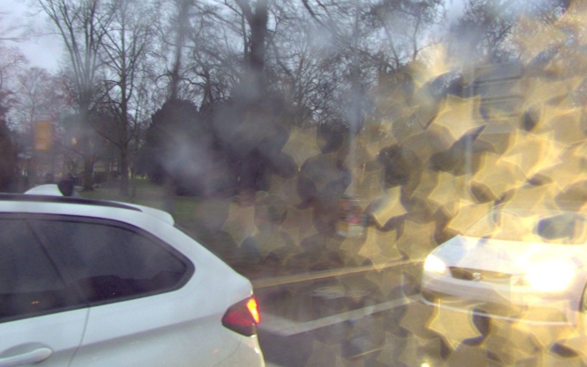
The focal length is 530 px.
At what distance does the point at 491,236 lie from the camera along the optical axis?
7.21 meters

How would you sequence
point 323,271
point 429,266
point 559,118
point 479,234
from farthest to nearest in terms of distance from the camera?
point 559,118 > point 323,271 > point 479,234 > point 429,266

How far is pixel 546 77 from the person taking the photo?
81.1 feet

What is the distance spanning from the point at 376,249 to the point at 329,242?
1.40m

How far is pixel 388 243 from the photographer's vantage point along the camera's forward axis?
488 inches

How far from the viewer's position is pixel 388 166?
17.6m

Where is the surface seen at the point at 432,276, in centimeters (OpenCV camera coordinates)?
(166, 110, 689)

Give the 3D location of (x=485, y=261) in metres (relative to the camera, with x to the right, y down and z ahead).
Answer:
(2.13, 0.86, 6.47)

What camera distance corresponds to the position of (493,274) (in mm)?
6408

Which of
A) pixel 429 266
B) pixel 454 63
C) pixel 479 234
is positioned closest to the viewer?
pixel 429 266

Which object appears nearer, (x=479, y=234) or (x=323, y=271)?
(x=479, y=234)

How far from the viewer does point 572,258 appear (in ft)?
20.7

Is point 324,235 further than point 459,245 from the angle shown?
Yes

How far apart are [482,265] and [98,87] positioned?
37605mm

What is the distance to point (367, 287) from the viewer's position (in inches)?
488

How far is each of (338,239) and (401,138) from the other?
16739 millimetres

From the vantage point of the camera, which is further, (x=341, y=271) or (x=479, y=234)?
(x=341, y=271)

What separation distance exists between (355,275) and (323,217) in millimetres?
2917

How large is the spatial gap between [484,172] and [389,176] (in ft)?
18.4

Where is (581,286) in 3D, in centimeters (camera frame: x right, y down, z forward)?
(297, 104, 618)

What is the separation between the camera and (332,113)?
122 feet

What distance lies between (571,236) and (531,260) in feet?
1.92

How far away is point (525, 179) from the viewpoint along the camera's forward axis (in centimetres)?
2315
